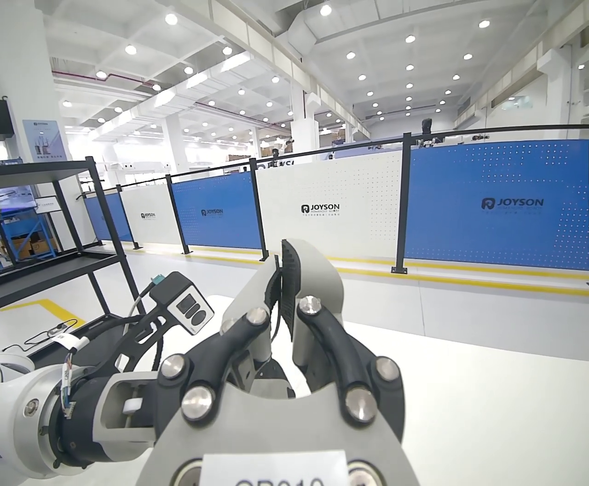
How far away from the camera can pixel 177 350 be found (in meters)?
0.502

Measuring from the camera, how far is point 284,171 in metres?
2.108

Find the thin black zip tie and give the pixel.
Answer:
(279, 319)

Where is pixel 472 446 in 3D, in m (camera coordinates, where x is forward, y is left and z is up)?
(0.270, -0.246, -0.261)

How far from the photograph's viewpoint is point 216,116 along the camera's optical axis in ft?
17.314

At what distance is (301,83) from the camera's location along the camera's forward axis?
14.136 feet

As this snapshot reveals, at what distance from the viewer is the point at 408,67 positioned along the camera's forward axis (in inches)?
178.17

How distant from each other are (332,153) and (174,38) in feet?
10.618

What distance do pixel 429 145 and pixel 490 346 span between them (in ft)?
4.803

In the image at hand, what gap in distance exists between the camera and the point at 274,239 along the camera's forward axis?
92.64 inches

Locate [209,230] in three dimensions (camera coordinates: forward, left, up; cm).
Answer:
(250.5, 87.0, 16.5)

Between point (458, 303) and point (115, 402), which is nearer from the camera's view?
point (115, 402)

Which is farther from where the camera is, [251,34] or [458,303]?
[251,34]

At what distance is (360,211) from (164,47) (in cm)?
385.8

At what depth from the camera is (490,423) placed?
29.1 centimetres

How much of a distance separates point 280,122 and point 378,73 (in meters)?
2.681

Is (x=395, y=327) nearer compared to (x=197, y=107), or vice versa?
(x=395, y=327)

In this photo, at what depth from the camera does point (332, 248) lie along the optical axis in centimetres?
219.8
